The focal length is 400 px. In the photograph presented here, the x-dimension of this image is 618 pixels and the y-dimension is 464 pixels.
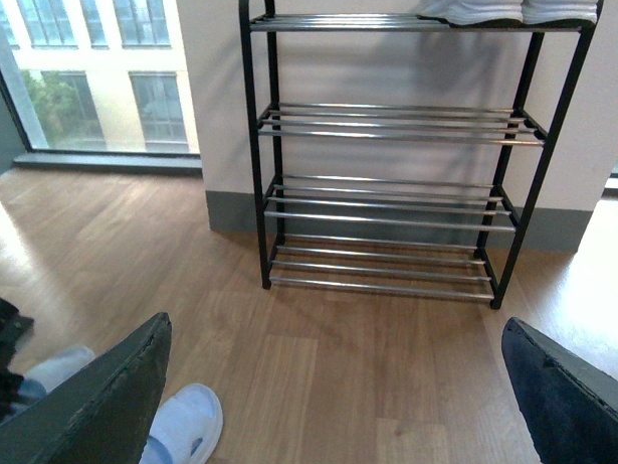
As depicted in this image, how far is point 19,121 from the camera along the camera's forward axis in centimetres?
144.9

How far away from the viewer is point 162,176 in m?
1.409

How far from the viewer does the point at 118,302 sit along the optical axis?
0.851 m

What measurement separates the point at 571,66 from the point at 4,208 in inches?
57.55

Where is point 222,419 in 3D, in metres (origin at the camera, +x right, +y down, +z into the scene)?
(-0.136, 0.295, 0.623)

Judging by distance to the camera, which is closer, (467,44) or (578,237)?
(467,44)

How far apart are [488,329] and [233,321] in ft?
1.661

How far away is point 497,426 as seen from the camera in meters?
0.616

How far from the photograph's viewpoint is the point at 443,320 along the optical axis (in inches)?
31.74

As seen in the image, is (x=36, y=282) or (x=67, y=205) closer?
(x=36, y=282)

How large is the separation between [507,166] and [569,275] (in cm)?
28.7

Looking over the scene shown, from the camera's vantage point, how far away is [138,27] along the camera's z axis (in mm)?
1298

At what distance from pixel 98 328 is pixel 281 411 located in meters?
0.414

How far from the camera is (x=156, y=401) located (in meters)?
0.090

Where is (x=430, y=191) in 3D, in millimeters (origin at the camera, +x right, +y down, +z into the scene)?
(290, -96, 958)

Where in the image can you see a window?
(93,71)

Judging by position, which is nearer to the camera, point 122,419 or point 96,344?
point 122,419

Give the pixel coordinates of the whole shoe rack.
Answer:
(386,202)

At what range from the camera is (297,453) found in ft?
1.918
